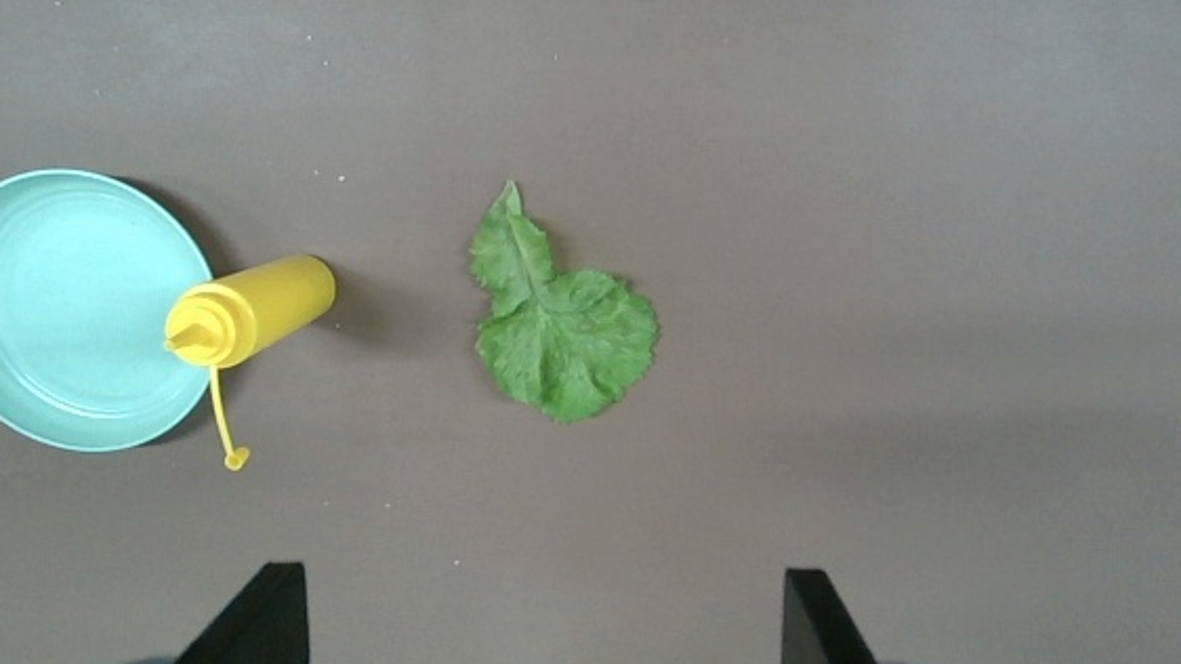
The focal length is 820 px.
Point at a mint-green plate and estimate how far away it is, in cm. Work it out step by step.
Pixel: (61, 272)
Endpoints: (71, 171), (71, 448)
Apparent size = 448 − 171 = 277 px
Real size ≈ 19.6 cm
Depth = focal length × real size ÷ apparent size = 820 × 19.6 ÷ 277 = 58.0 cm
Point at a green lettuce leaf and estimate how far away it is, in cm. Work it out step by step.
Pixel: (566, 341)
Endpoints: (471, 254), (626, 389)
Apparent size = √((626 − 471)² + (389 − 254)²) = 206 px
Real size ≈ 14.5 cm
Depth = focal length × real size ÷ apparent size = 820 × 14.5 ÷ 206 = 57.7 cm
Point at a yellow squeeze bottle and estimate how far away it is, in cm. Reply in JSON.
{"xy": [225, 320], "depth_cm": 42.5}
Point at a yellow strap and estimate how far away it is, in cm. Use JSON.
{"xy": [234, 457], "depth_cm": 47.6}
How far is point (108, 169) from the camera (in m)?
0.562
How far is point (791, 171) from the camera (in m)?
0.556
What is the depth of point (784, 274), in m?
0.568
